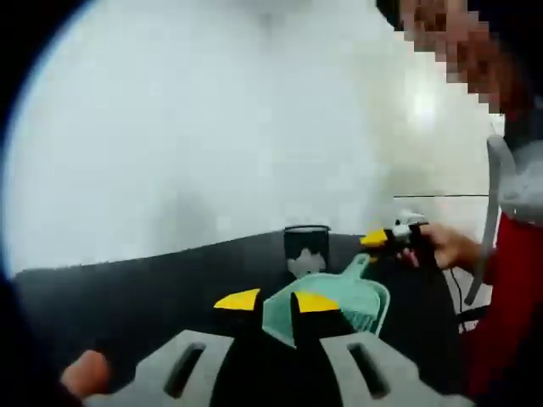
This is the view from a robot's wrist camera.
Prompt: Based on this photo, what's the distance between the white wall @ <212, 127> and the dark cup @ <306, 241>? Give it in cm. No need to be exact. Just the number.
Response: 59

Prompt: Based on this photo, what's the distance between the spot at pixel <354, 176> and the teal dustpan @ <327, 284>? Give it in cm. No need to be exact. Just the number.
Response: 58

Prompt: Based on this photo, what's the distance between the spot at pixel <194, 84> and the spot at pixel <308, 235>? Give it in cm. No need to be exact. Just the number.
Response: 71

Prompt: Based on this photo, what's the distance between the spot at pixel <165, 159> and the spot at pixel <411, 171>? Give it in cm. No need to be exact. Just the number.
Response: 89

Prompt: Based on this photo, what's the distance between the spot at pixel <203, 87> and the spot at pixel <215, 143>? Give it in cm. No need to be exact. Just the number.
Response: 26

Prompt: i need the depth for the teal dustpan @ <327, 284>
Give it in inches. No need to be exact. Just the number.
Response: 9

